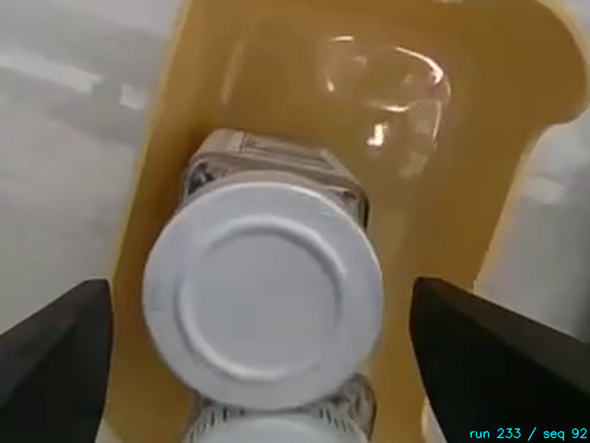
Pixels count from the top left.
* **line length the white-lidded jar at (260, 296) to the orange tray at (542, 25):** 99 millimetres.
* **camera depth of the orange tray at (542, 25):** 158 millimetres.
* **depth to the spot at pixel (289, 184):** 118 millimetres.
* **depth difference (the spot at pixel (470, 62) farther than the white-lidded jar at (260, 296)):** 84 millimetres.
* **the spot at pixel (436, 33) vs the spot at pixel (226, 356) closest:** The spot at pixel (226, 356).
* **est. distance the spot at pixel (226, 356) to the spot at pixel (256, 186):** 34 millimetres.
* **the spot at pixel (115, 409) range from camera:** 179 millimetres.
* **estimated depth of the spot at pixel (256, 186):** 117 millimetres.
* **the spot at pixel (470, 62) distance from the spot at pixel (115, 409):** 153 millimetres.
